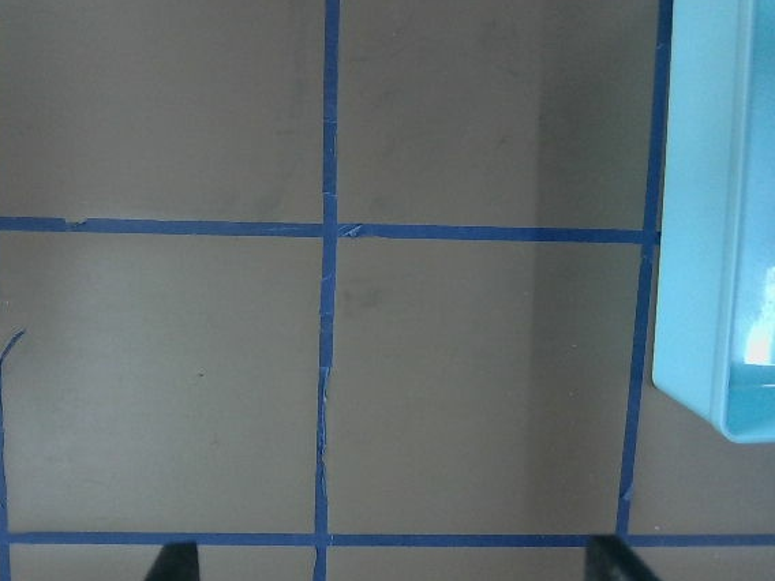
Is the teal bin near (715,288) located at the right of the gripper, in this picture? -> Yep
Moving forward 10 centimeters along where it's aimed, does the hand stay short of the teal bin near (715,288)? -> Yep
